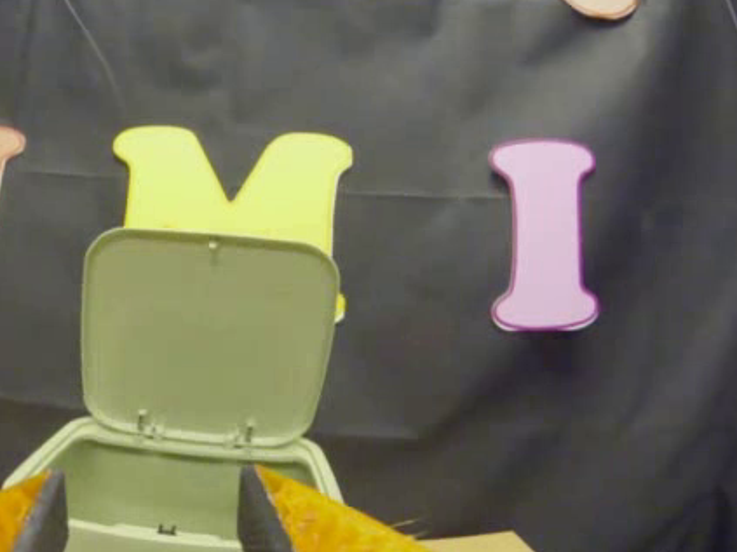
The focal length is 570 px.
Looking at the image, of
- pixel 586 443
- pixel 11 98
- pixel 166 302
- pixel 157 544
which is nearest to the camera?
pixel 157 544

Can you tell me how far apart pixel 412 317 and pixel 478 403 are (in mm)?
178

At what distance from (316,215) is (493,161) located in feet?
0.93

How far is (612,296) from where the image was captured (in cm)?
80.0

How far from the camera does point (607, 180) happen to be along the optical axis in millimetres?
799

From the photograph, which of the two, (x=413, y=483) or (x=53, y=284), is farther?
(x=413, y=483)

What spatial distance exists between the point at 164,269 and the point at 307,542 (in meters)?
0.34

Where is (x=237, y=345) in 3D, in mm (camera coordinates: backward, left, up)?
(-433, 102, -64)

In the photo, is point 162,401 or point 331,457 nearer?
point 162,401

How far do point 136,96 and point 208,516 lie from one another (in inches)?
26.65

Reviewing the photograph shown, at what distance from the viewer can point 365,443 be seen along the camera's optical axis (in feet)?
2.54

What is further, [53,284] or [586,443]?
[586,443]

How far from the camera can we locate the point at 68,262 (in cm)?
70.5

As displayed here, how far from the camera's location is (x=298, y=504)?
0.13 meters

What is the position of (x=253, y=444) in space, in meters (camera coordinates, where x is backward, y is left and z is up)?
(-0.451, 0.089, -0.165)

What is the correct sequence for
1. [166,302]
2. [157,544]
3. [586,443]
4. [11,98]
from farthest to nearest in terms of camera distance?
1. [586,443]
2. [11,98]
3. [166,302]
4. [157,544]

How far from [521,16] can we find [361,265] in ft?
1.76

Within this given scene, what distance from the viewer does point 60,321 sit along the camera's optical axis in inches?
27.43

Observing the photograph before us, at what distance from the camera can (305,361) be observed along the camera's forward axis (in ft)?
1.46

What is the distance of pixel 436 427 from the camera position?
789mm

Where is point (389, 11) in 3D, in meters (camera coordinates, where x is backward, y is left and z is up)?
(-0.811, -0.066, 0.471)

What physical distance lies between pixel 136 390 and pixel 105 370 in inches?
1.30

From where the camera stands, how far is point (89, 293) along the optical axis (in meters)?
0.40
